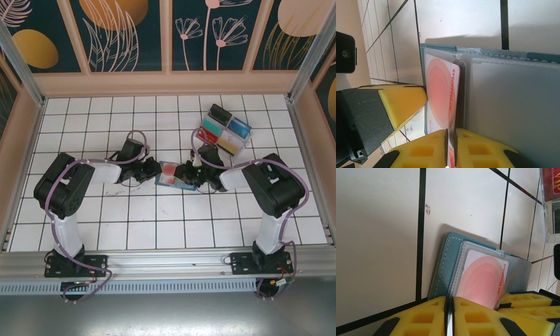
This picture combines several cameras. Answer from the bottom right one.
Tell which is farther away: the surface at column 486, row 285 or the surface at column 411, row 269.
(A) the surface at column 411, row 269
(B) the surface at column 486, row 285
B
Which sits in front relative to the camera, the surface at column 351, row 188 or the pale pink-white plastic card located at column 481, row 280?
(A) the pale pink-white plastic card located at column 481, row 280
(B) the surface at column 351, row 188
B
Is the surface at column 427, row 310 more than 3.4 centimetres from where the picture was taken?
(A) Yes
(B) No
A
